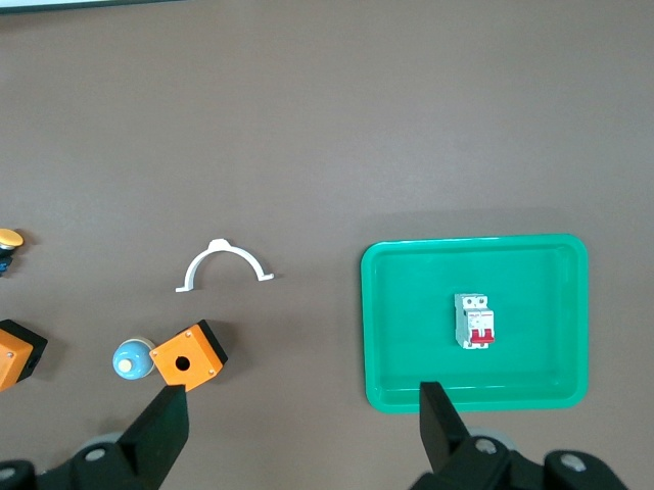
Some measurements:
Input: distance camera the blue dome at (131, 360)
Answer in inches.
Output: Depth: 23.4 in.
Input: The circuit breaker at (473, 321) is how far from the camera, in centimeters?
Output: The camera is 54.4 cm from the circuit breaker at (473, 321).
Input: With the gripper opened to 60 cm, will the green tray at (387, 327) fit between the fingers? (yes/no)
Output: yes
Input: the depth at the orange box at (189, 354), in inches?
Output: Approximately 22.2 in.
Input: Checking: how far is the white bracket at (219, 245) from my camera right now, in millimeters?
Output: Somewhere near 605 mm.
